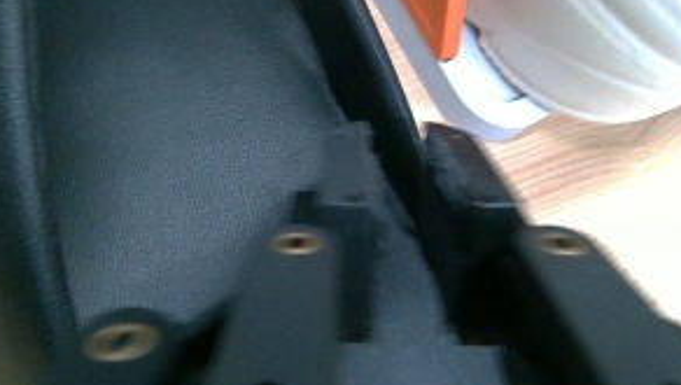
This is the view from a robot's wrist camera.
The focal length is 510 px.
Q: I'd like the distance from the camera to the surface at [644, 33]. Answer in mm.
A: 130 millimetres
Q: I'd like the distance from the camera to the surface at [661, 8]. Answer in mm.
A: 125 millimetres
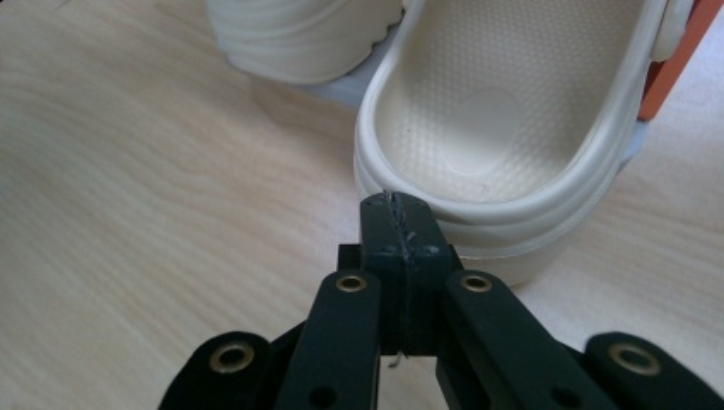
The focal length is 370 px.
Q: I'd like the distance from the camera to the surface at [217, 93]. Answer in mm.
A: 229 millimetres
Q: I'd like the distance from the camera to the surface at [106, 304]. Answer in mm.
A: 176 millimetres
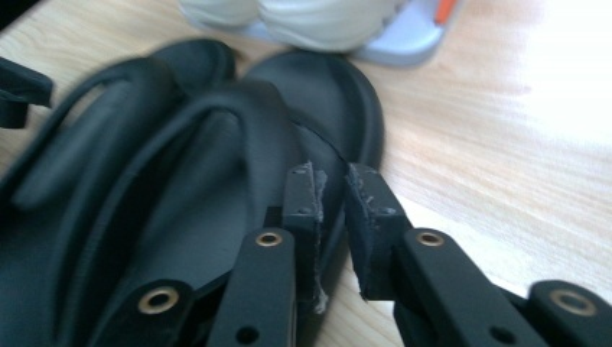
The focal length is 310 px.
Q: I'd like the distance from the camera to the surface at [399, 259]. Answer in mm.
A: 72 millimetres
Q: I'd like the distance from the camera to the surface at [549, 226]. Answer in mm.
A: 143 millimetres
